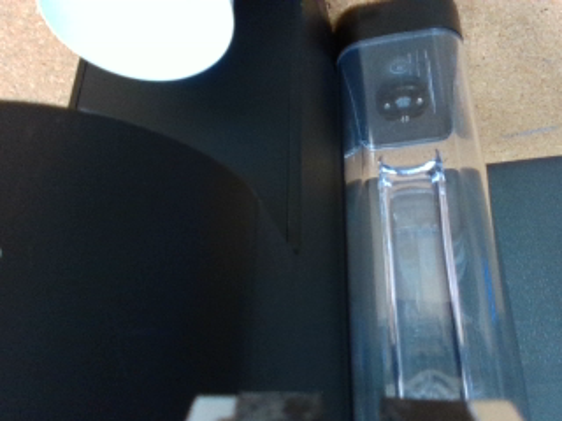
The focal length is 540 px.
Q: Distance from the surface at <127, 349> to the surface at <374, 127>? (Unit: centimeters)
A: 23.3 centimeters
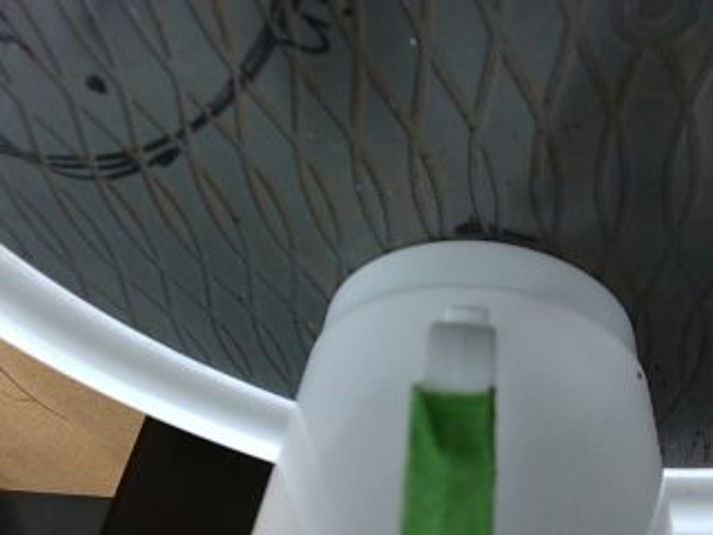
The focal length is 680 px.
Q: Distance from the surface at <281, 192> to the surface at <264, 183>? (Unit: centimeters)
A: 0.4 centimeters
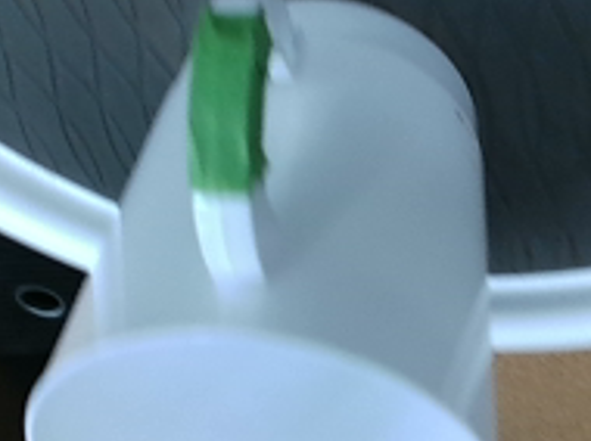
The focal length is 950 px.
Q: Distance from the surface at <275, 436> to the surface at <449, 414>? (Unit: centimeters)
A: 6.6 centimeters
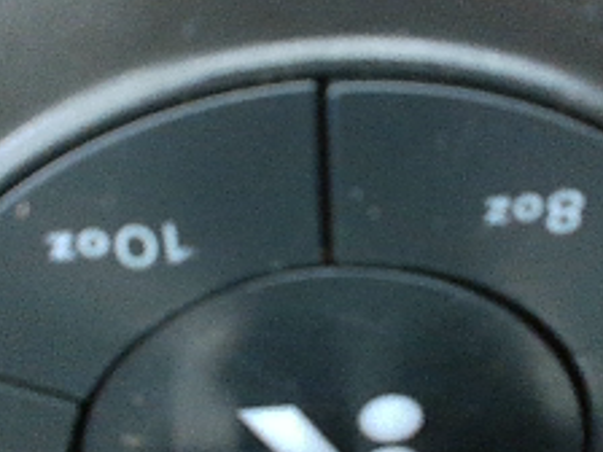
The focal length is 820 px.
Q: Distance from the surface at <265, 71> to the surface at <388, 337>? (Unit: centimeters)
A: 2.2 centimeters
